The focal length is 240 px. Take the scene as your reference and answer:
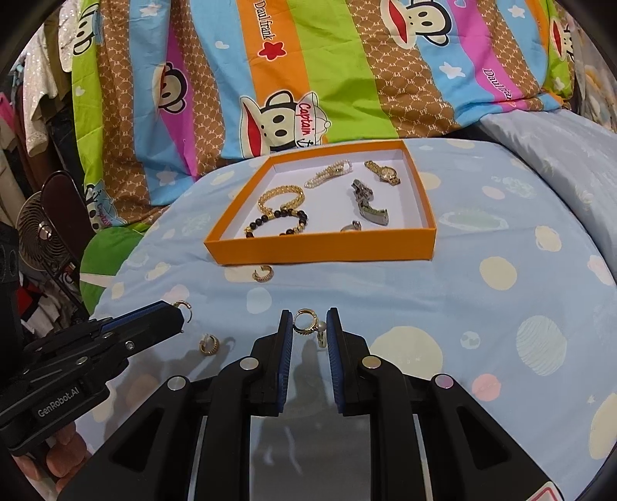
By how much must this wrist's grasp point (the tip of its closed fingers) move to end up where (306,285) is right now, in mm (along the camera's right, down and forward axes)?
(-4, -15, 61)

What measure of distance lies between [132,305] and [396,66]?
0.660 meters

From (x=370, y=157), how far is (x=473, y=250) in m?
0.210

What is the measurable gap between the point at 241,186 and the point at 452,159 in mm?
332

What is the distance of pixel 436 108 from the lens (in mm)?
352

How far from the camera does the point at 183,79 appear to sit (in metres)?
0.498

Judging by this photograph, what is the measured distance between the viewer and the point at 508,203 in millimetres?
191

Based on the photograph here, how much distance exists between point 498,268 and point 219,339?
0.763 ft

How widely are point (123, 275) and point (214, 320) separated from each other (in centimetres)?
23.8

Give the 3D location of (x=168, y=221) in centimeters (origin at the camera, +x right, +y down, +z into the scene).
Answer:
(-25.3, -6.8, 37.1)

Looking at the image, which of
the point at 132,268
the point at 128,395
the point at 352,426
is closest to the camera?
the point at 352,426

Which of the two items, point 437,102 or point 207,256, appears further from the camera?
point 437,102

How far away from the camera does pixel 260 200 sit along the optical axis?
29.6 cm

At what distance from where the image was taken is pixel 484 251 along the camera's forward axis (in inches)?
6.42

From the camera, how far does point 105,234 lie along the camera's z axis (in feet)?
1.480

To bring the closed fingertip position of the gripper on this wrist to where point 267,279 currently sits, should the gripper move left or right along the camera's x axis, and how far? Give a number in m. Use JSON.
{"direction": "left", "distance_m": 0.038}

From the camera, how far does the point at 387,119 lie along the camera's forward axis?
0.434m

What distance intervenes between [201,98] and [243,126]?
0.209 m

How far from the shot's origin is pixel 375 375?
0.070m

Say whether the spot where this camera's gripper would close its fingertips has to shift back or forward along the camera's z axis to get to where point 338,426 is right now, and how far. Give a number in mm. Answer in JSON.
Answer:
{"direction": "back", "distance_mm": 19}

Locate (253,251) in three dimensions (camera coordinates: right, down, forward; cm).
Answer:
(-4.9, -0.7, 20.7)

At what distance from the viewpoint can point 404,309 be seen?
15.3cm

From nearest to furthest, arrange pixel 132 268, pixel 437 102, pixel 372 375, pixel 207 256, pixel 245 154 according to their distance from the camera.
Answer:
1. pixel 372 375
2. pixel 207 256
3. pixel 132 268
4. pixel 437 102
5. pixel 245 154

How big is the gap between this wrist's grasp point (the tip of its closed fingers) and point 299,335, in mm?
37

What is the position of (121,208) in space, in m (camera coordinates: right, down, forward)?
(-0.530, -0.142, 0.508)

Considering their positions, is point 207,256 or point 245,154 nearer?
point 207,256

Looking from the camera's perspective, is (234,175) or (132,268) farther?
(234,175)
